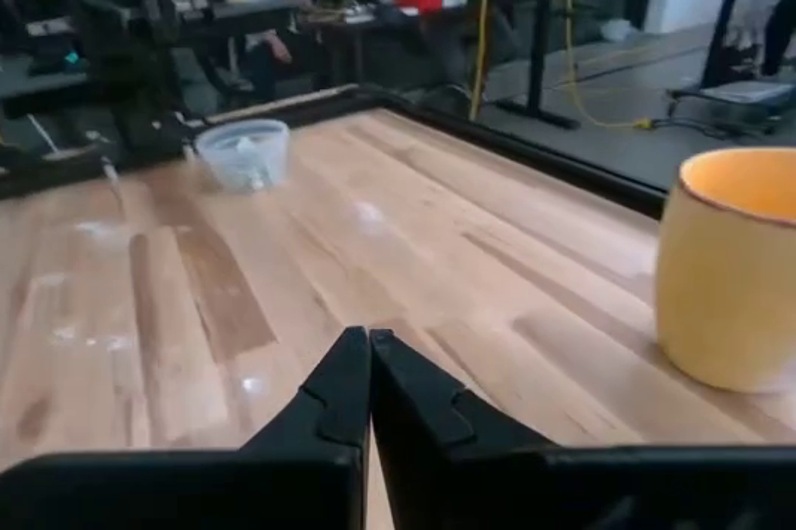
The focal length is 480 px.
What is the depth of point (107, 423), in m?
0.28
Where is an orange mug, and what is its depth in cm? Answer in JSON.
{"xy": [737, 270], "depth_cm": 20.3}
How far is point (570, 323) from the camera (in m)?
0.30
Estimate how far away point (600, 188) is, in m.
0.43
